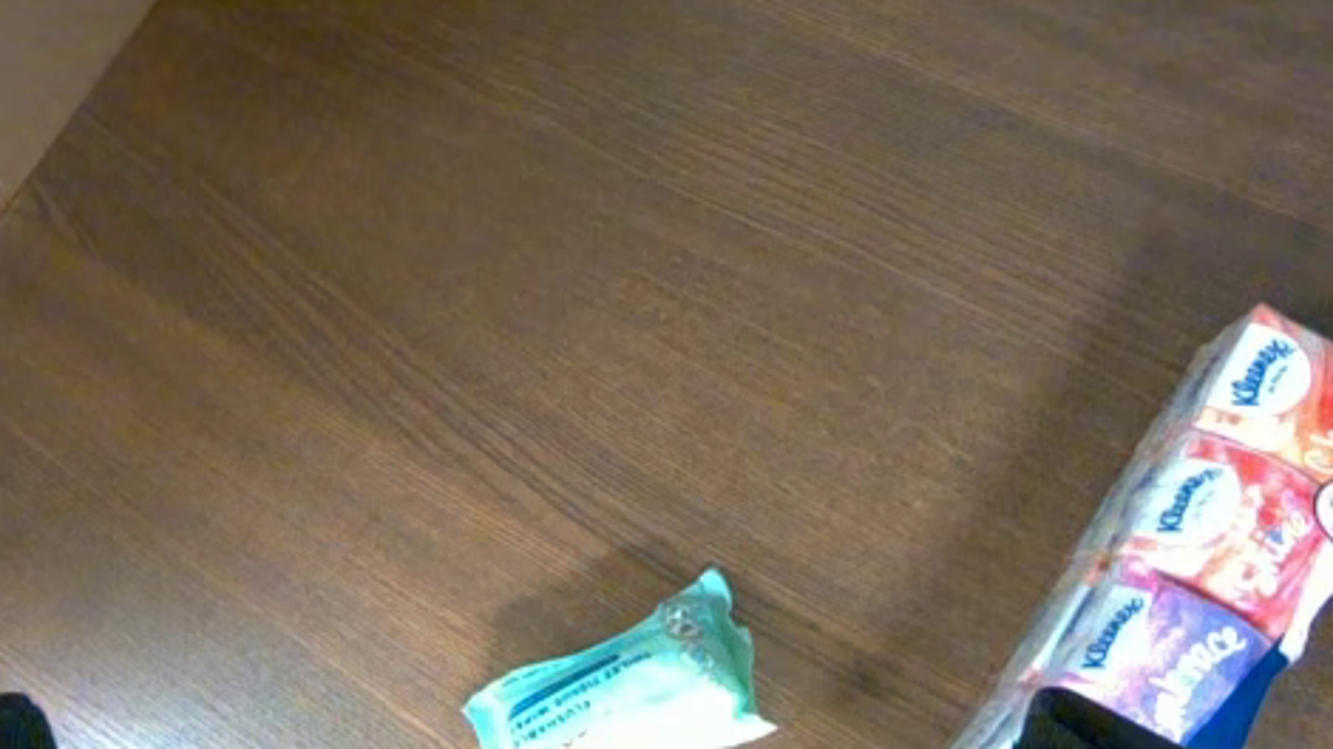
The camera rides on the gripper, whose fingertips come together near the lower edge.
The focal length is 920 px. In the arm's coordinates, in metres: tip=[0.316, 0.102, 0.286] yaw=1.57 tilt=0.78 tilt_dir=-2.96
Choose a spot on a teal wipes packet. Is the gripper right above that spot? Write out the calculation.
Teal wipes packet: at (602, 713)
Where the gripper would land: (686, 723)
Offset right in the image ≈ -0.031 m
Offset up in the image ≈ 0.003 m
Image right, in the arm's axes = (cos(yaw), sin(yaw)) = (cos(1.57), sin(1.57)) = (0.001, 1.000)
Image up, in the arm's axes = (-sin(yaw), cos(yaw)) = (-1.000, 0.001)
Move = offset right · image right + offset up · image up = -0.031 · (0.001, 1.000) + 0.003 · (-1.000, 0.001) = (-0.003, -0.031) m
Goal = tip + move = (0.316, 0.102) + (-0.003, -0.031) = (0.313, 0.071) m
Distance to move = √((-0.003)² + (-0.031)²) = 0.031 m
Lined up (within 0.02 m)? 0.031 ≥ 0.02, so no
